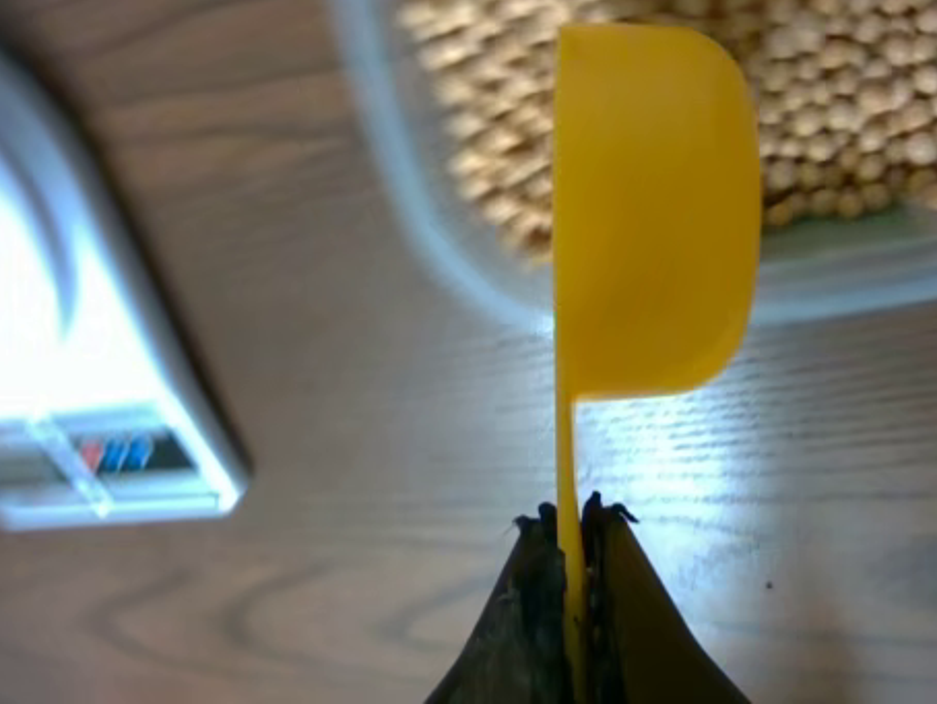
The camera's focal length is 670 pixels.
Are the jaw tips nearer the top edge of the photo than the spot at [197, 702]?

Yes.

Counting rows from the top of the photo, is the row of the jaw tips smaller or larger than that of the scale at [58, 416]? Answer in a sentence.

The row number is larger for the jaw tips.

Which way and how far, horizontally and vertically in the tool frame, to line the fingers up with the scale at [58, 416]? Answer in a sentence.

Move 214 millimeters to the left and 81 millimeters down.

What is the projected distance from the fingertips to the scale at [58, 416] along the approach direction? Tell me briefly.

Something like 170 millimeters.

